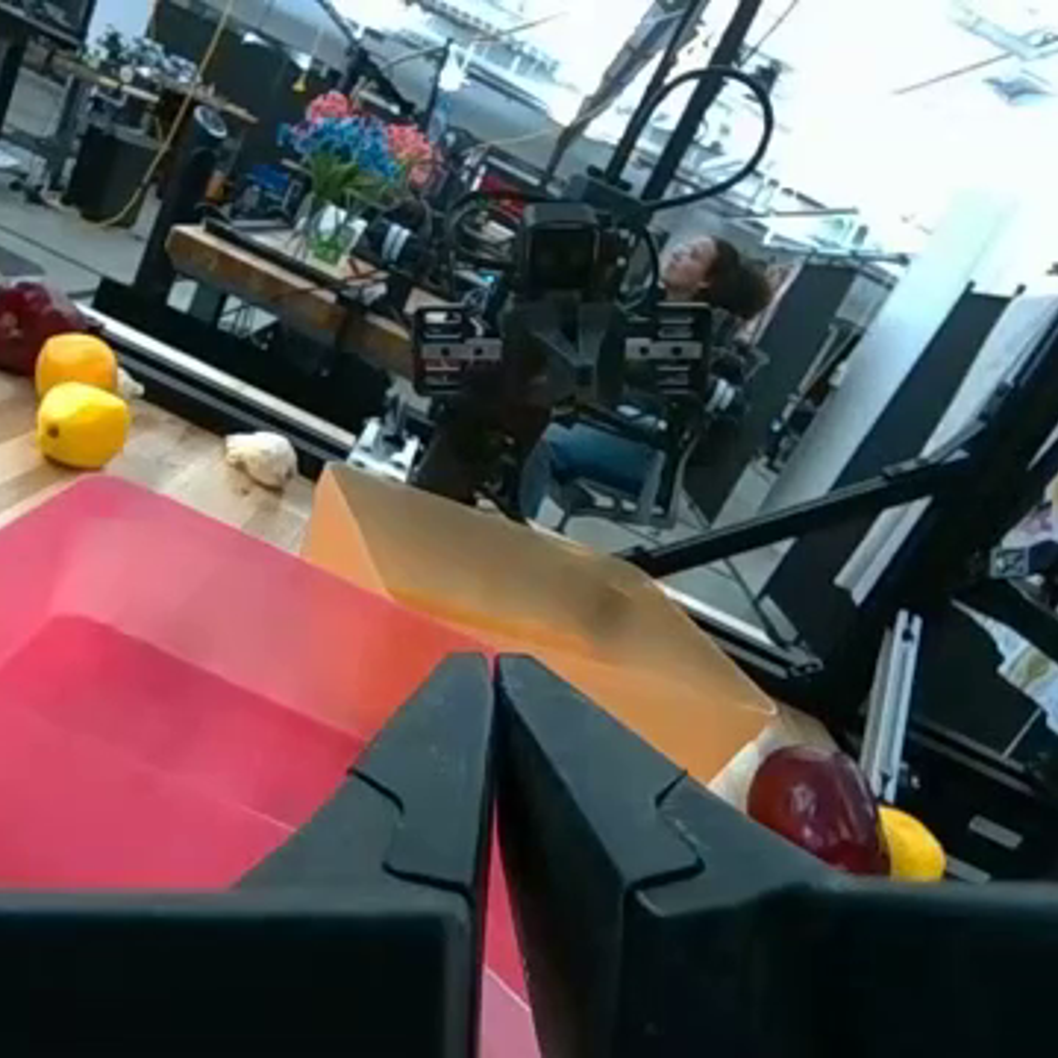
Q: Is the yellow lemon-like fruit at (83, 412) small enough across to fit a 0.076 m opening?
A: yes
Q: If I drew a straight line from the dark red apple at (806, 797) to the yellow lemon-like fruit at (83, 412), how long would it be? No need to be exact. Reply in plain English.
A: It comes to 0.46 m.
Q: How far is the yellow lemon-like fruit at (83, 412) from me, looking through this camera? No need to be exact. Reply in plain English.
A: I'd say 0.57 m.
